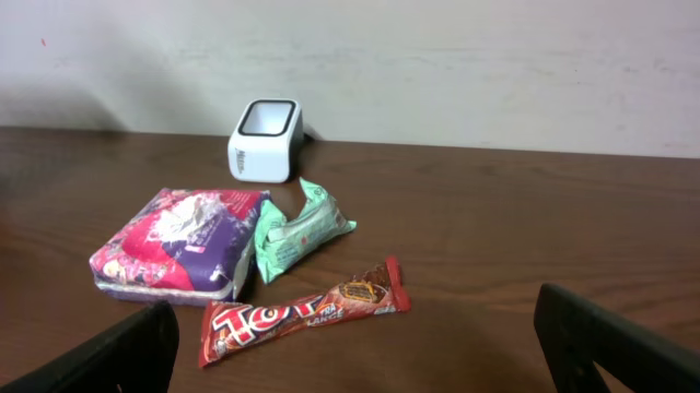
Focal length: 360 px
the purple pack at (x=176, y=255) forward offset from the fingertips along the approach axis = 16.9 centimetres
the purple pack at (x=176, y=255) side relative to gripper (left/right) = left
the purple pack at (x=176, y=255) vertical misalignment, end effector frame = down by 9.4 centimetres
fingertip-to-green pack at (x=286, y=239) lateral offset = left by 5.7 centimetres
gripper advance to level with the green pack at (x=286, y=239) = 20.9 centimetres
